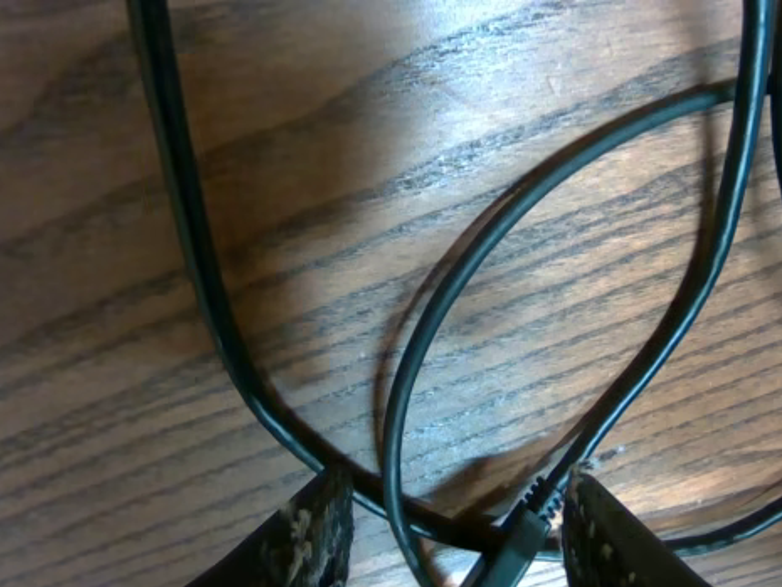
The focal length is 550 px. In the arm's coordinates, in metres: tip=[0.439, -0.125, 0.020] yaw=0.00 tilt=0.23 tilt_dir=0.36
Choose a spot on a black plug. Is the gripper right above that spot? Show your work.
Black plug: at (507, 547)
Where the gripper would land: (434, 414)
Gap right in the image ≈ 0.015 m
Gap up in the image ≈ -0.033 m
Image right, in the arm's axes = (cos(yaw), sin(yaw)) = (cos(0.00), sin(0.00)) = (1.000, 0.000)
Image up, in the arm's axes = (-sin(yaw), cos(yaw)) = (0.000, 1.000)
Move = gap right × image right + gap up × image up = 0.015 × (1.000, 0.000) + (-0.033) × (0.000, 1.000) = (0.015, -0.033) m
Target = tip + move = (0.439, -0.125) + (0.015, -0.033) = (0.454, -0.158) m
Length of the move = √(0.015² + (-0.033)²) = 0.036 m
Lined up (within 0.02 m)? 0.036 ≥ 0.02, so no
